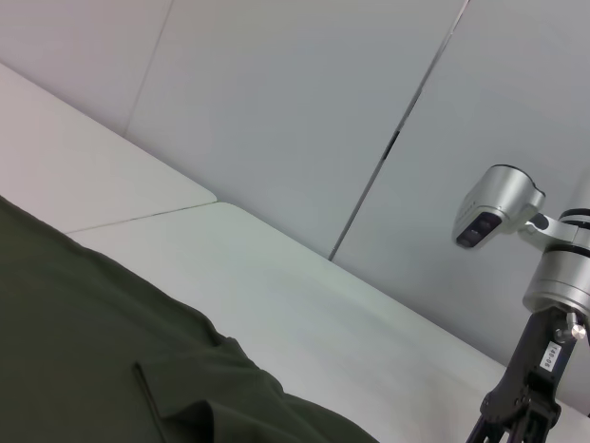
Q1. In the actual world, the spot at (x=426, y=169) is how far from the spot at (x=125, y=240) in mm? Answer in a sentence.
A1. In the real scene, the spot at (x=426, y=169) and the spot at (x=125, y=240) are separated by 392 mm, point to point.

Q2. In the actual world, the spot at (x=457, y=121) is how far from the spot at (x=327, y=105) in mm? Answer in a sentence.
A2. In the real scene, the spot at (x=457, y=121) and the spot at (x=327, y=105) are separated by 171 mm, point to point.

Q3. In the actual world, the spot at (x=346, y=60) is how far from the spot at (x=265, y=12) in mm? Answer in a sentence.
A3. In the real scene, the spot at (x=346, y=60) and the spot at (x=265, y=12) are separated by 131 mm, point to point.

